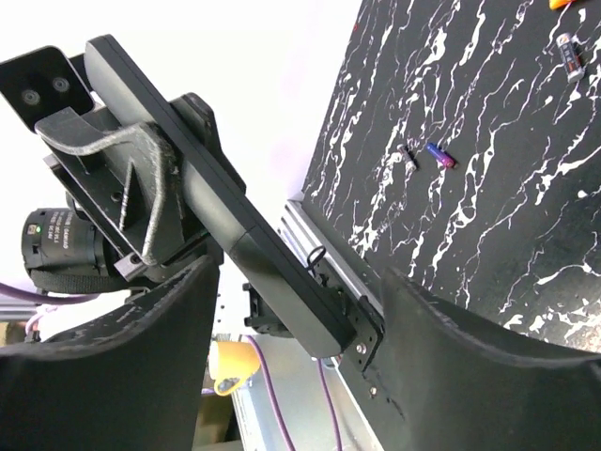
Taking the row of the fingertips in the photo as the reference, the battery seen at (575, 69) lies above it.
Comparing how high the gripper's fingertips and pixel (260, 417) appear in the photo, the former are higher.
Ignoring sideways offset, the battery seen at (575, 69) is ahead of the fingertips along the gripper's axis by 20.4 centimeters.
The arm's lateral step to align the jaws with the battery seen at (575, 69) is 22.1 centimeters to the right.
